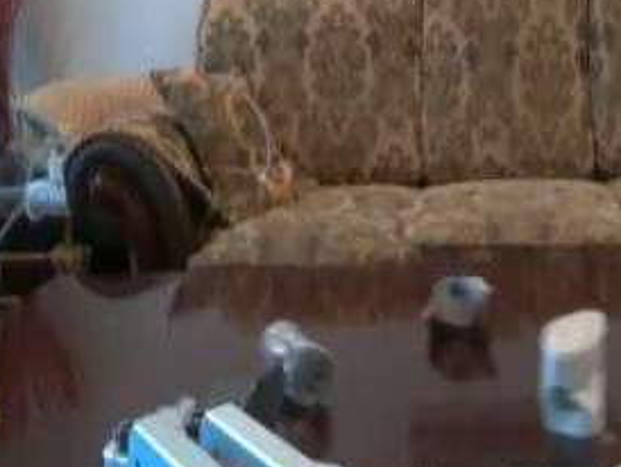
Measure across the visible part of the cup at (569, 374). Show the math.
Actual size: about 6.8 cm
Edges: (540, 374), (604, 374)
Size in the image = 604 - 540 = 64 px
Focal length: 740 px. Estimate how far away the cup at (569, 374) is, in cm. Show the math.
Distance = focal length * actual size / size in the image = 740 * 6.8 / 64 = 78.6 cm
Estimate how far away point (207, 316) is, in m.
1.160
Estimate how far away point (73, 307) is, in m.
1.246
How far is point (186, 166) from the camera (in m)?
1.870
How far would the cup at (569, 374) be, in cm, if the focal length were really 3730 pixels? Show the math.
Distance = focal length * actual size / size in the image = 3730 * 6.8 / 64 = 396.3 cm
